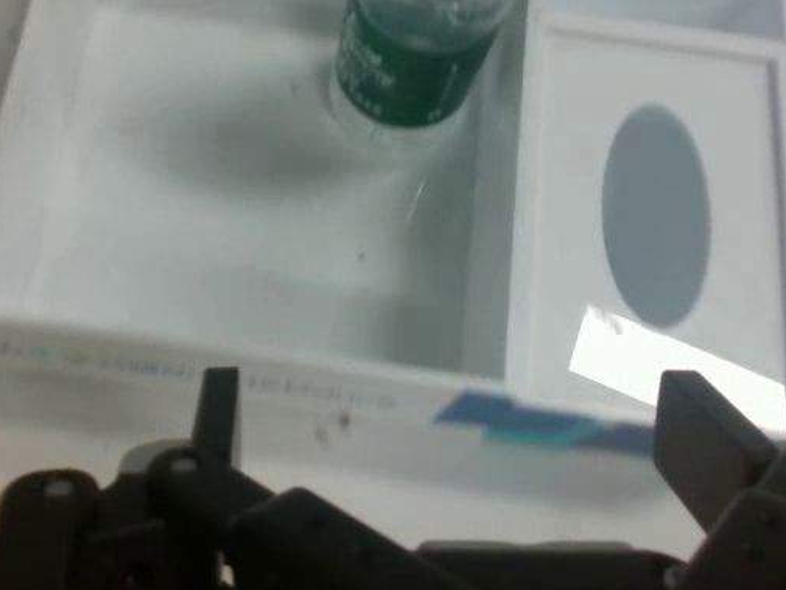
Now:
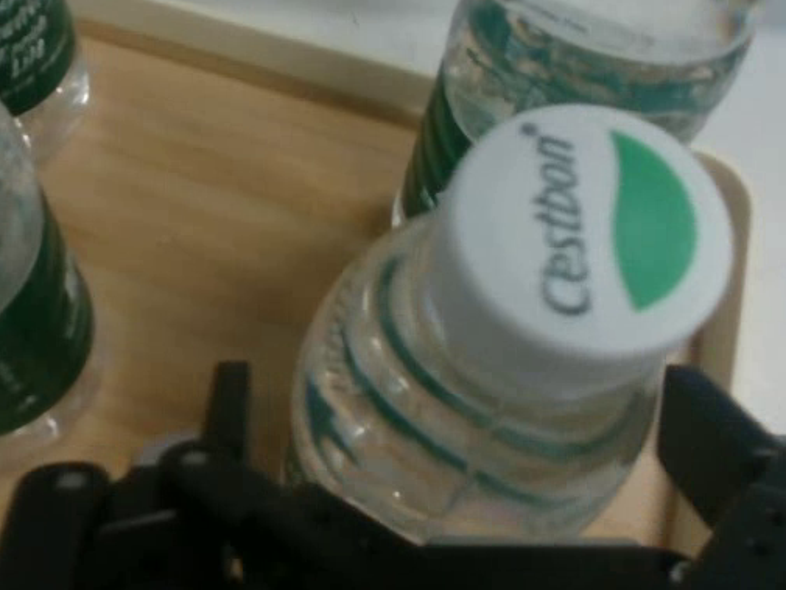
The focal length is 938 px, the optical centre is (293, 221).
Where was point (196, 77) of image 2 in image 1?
out of view
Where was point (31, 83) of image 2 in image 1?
out of view
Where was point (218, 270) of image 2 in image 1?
out of view
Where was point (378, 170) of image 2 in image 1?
out of view
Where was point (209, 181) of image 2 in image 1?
out of view
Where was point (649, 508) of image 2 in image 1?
out of view
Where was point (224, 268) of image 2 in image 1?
out of view
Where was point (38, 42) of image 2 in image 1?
out of view
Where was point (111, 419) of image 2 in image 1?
out of view
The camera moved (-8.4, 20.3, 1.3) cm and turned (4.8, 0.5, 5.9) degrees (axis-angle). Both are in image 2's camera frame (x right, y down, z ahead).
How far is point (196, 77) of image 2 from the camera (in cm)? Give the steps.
Same point in image 1: out of view, so can't triangulate
Depth by eye ≈ 33.6 cm
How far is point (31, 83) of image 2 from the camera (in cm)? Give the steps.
Same point in image 1: out of view, so can't triangulate
Depth by eye ≈ 28.3 cm
